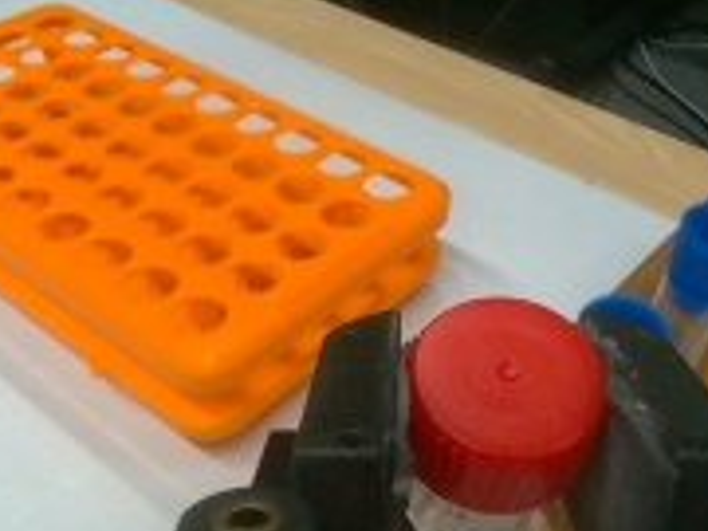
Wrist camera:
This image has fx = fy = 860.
Prompt: How far off is the point at (529, 108) from whoever took this picture (meters)? Tell me briefly.
Response: 0.49 m from the camera.

Prompt: Check: the point at (49, 230) nearer than 0.6 m to camera? Write 1 for yes and 0 for no.
Response: 1

Prompt: What is the distance between the point at (438, 57) and the point at (407, 182), measured point to point (meters)? Tell me briefly.
Response: roughly 0.25 m

Prompt: How far back from the lens is the point at (438, 167) (meters)? Tell me briefly.
Response: About 0.41 m from the camera.

Prompt: Relative to the point at (1, 108), how far back does the point at (643, 80) sit (meters)? Answer in a sentence.
Response: The point at (643, 80) is 1.44 m farther back.

